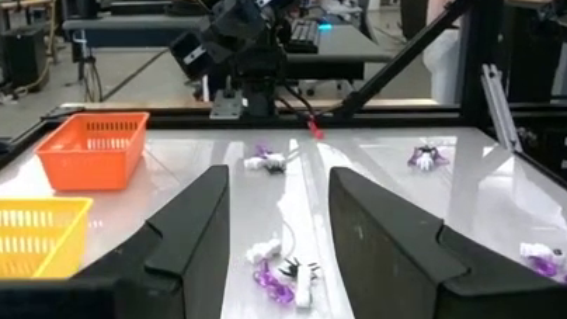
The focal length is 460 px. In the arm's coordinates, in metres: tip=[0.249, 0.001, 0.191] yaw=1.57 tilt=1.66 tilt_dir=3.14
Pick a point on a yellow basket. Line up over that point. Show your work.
Yellow basket: pixel (9, 238)
Going straight down, the gripper lands: below the picture
Gap right in the picture ≈ -0.226 m
Gap up in the picture ≈ 0.272 m
Picture right, in the arm's axes = (cos(yaw), sin(yaw)) = (cos(1.57), sin(1.57)) = (0.001, 1.000)
Picture up, in the arm's axes = (-sin(yaw), cos(yaw)) = (-1.000, 0.001)
Move = gap right × picture right + gap up × picture up = -0.226 × (0.001, 1.000) + 0.272 × (-1.000, 0.001) = (-0.272, -0.226) m
Goal = tip + move = (0.249, 0.001) + (-0.272, -0.226) = (-0.023, -0.225) m
Length of the move = √((-0.272)² + (-0.226)²) = 0.354 m
Already lined up (within 0.02 m)? 0.354 ≥ 0.02, so no
